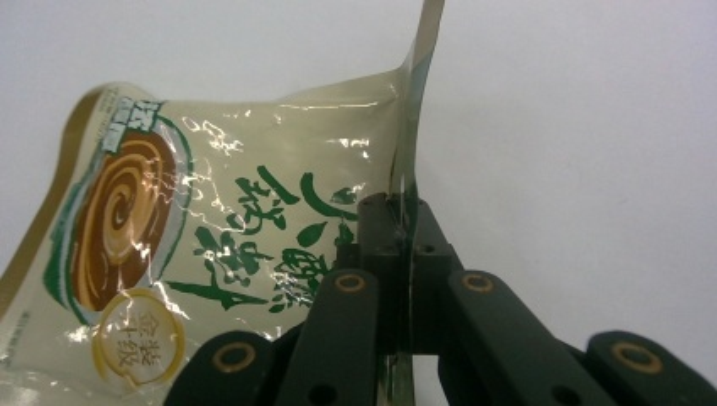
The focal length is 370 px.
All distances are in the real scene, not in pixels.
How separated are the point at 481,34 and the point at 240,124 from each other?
0.115 metres

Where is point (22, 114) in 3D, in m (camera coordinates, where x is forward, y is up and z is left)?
(0.152, 0.037, 0.139)

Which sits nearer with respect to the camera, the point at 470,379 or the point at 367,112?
the point at 470,379

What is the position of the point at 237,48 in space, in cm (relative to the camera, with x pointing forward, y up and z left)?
(16.5, 7.0, 5.4)

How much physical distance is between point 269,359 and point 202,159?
0.088 m

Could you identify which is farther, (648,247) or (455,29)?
(455,29)

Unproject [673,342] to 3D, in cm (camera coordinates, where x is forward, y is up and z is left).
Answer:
(11.8, -4.5, -10.2)

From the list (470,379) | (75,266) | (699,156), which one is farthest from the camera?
(699,156)

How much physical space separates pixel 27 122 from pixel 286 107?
110 mm

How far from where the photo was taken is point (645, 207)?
135mm

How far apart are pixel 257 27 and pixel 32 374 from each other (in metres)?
0.154

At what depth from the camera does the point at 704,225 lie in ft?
0.434

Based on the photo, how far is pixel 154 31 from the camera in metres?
0.169

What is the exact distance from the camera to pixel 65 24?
0.169 metres

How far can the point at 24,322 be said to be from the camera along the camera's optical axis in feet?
0.364

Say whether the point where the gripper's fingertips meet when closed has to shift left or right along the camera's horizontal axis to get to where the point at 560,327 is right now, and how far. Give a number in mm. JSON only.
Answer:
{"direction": "right", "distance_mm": 58}

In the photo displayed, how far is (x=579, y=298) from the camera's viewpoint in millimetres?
123

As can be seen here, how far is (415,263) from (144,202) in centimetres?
9.0

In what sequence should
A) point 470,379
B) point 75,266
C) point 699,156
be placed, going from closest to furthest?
1. point 470,379
2. point 75,266
3. point 699,156

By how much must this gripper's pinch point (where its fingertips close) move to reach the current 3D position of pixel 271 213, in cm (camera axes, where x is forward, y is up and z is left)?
(1.2, 0.3, 3.8)

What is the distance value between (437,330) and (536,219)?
0.249 ft

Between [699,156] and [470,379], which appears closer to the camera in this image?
[470,379]

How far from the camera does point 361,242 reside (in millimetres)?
86

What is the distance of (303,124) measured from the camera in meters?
0.136

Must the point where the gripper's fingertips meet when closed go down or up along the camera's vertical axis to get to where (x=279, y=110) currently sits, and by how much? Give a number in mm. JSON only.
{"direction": "up", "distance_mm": 41}

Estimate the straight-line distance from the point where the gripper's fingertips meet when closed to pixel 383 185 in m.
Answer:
0.023

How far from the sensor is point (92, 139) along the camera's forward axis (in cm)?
12.6
